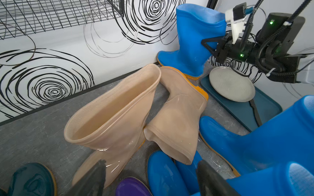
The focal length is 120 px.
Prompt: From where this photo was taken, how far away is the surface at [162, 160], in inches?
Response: 13.6 in

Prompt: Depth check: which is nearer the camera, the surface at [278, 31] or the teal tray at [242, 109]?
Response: The surface at [278, 31]

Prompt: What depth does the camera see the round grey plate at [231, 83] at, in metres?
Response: 0.593 m

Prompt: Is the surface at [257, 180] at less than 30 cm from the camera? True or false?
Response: True

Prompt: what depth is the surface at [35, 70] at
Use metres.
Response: 0.381 m

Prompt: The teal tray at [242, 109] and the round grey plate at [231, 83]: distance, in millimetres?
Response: 131 mm

